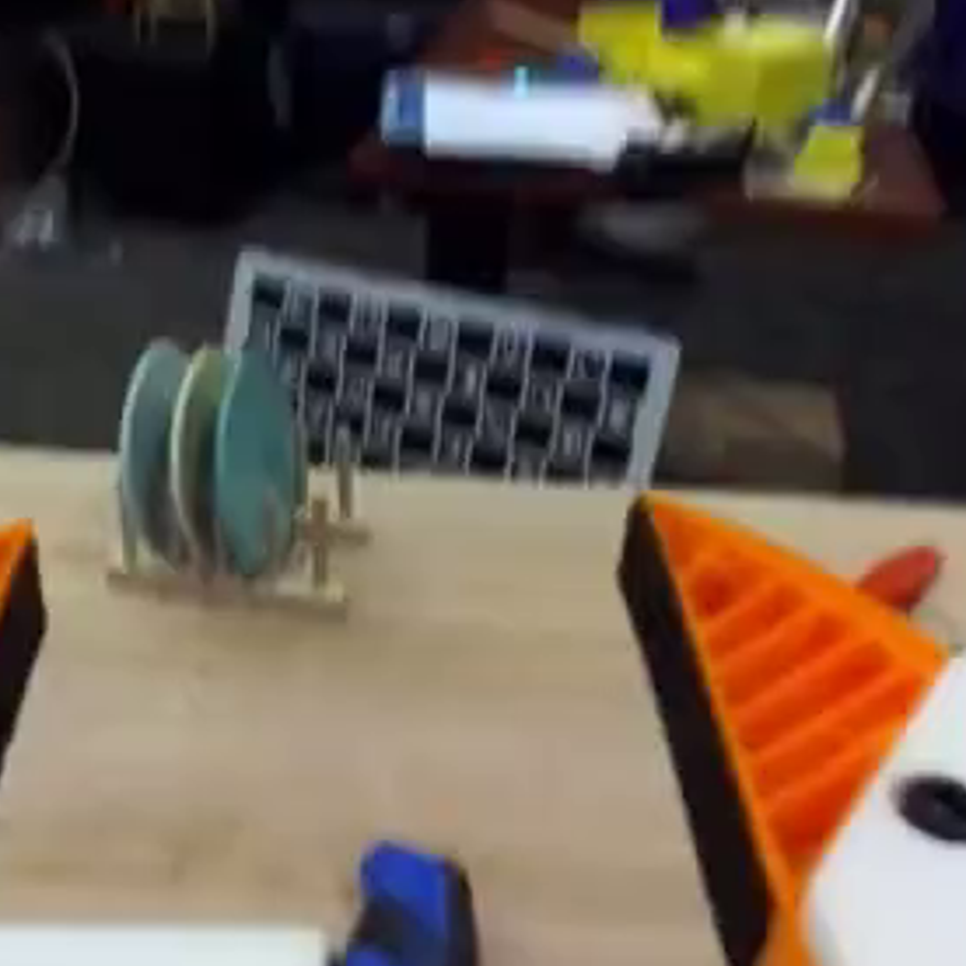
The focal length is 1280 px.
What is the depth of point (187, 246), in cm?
340.6
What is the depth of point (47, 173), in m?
3.520
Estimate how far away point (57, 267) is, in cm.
329.4
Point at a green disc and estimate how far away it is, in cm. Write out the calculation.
Pixel: (155, 386)
Edge pixels: (151, 547), (154, 340)
Apparent size = √((154 − 151)² + (547 − 340)²) = 207 px
Physical size ≈ 10.9 cm
Depth = focal length × physical size ÷ apparent size = 1280 × 10.9 ÷ 207 = 67.4 cm
